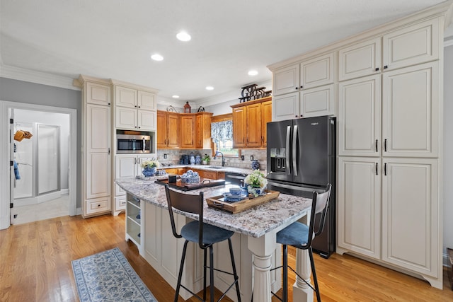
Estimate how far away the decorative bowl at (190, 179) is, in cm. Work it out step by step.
Edge pixels: (181, 180), (199, 180)
Physical size: about 20.7 cm
Size in pixels = 199 - 181 = 18 px
Focal length: about 210 px
Depth = focal length * physical size / size in pixels = 210 * 20.7 / 18 = 241.5 cm
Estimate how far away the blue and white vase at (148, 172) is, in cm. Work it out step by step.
Edge pixels: (142, 171), (156, 171)
Physical size: about 20.4 cm
Size in pixels = 156 - 142 = 14 px
Depth = focal length * physical size / size in pixels = 210 * 20.4 / 14 = 306.0 cm
